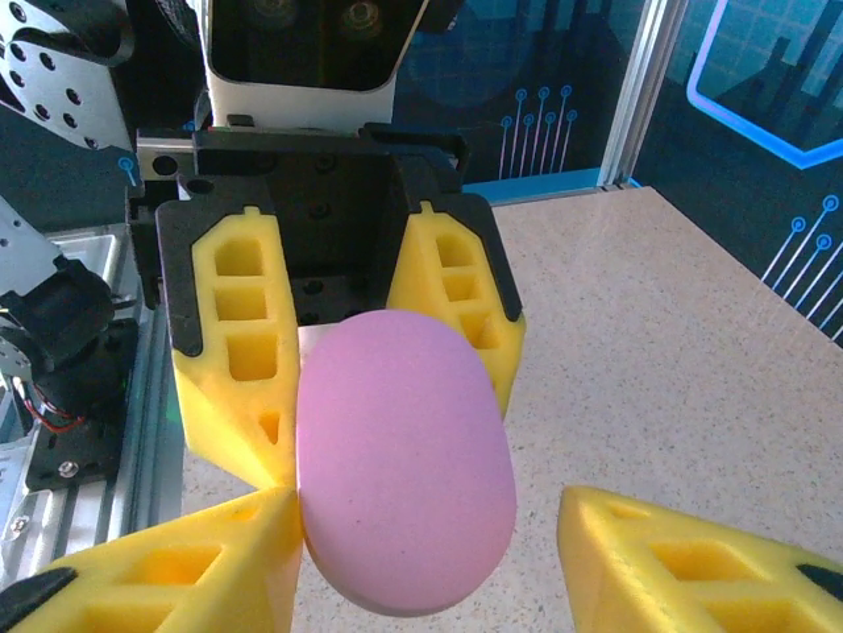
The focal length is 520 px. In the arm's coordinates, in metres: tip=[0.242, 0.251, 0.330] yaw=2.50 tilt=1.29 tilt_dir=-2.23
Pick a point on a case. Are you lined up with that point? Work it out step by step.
Case: at (402, 475)
Going straight down, the gripper lands at: (431, 513)
Gap right in the image ≈ -0.005 m
Gap up in the image ≈ 0.004 m
Image right, in the arm's axes = (cos(yaw), sin(yaw)) = (cos(2.50), sin(2.50)) = (-0.801, 0.598)
Image up, in the arm's axes = (-sin(yaw), cos(yaw)) = (-0.598, -0.801)
Move = gap right × image right + gap up × image up = -0.005 × (-0.801, 0.598) + 0.004 × (-0.598, -0.801) = (0.002, -0.006) m
Target = tip + move = (0.242, 0.251) + (0.002, -0.006) = (0.244, 0.245) m
Length of the move = √(0.002² + (-0.006)²) = 0.006 m
Lined up (within 0.02 m)? 0.006 < 0.02, so yes
